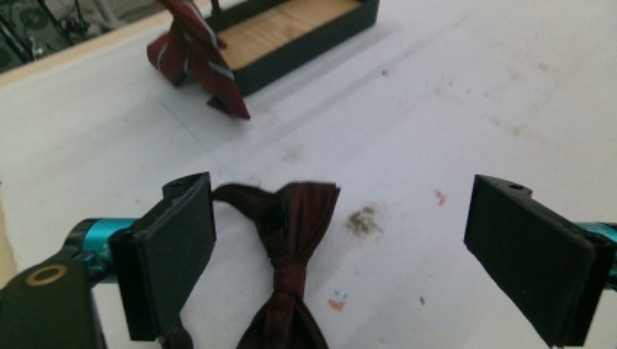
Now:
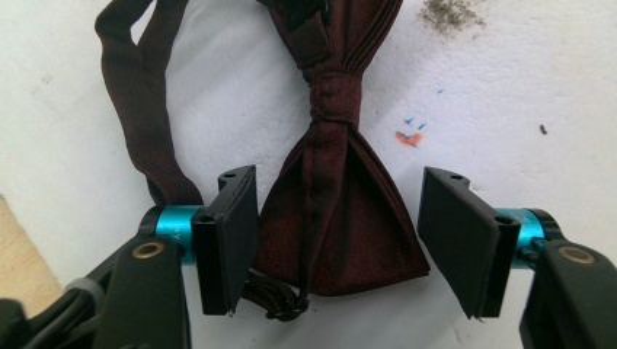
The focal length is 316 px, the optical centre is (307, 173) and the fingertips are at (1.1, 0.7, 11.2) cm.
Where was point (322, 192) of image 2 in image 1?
[276, 340]
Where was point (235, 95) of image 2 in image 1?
[226, 271]
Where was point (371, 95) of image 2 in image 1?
[313, 274]
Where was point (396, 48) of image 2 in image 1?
[330, 245]
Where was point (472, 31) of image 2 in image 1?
[376, 235]
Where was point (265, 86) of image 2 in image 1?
[246, 266]
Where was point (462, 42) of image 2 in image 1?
[370, 242]
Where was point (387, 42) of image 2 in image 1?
[325, 241]
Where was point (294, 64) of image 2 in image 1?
[266, 252]
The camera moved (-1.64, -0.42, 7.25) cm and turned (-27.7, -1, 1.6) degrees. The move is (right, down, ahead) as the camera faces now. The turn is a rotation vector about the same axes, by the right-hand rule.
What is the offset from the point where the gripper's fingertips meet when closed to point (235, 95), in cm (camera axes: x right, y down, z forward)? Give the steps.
In image 1: (226, 271)
Lens distortion: small
Without the rotation = (226, 271) rotated by (27.7, 1, -1.6) degrees = (235, 117)
Disparity in y = 117 − 95 = 22 px
Pixels from centre = 117 − 173 = -56 px
Depth = (focal length × move down − pixels from centre × move ahead) ÷ disparity = (316 × (-0.42) − (-56) × 7.25) ÷ 22 = (-132.72 − (-406)) ÷ 22 = 273.28 ÷ 22 = 12.4 cm
Right of the camera = (x − centre x) × depth ÷ focal length = (235 − 307) × 12.4 ÷ 316 = -2.8 cm
Down from the camera = (y − centre y) × depth ÷ focal length = (95 − 173) × 12.4 ÷ 316 = -3.1 cm
From the fingertips = (right, down, depth) − fingertips = (-2.8, -3.1, 12.4) − (1.1, 0.7, 11.2) = (-3.9, -3.8, 1.2) cm
If I closed now, would that point be between the fingertips? no
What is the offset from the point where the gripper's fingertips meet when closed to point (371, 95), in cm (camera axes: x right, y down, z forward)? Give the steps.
In image 1: (313, 274)
Lens distortion: small
Without the rotation = (313, 274) rotated by (27.7, 1, -1.6) degrees = (319, 117)
Disparity in x = 319 − 371 = -52 px
Pixels from centre = 319 − 307 = 12 px
Depth = (focal length × move right − pixels from centre × move ahead) ÷ disparity = (316 × (-1.64) − 12 × 7.25) ÷ (-52) = (-518.24 − 87) ÷ (-52) = -605.24 ÷ (-52) = 11.6 cm
Right of the camera = (x − centre x) × depth ÷ focal length = (371 − 307) × 11.6 ÷ 316 = 2.3 cm
Down from the camera = (y − centre y) × depth ÷ focal length = (95 − 173) × 11.6 ÷ 316 = -2.9 cm
From the fingertips = (right, down, depth) − fingertips = (2.3, -2.9, 11.6) − (1.1, 0.7, 11.2) = (1.2, -3.6, 0.4) cm
If I closed now, would that point be between the fingertips? no
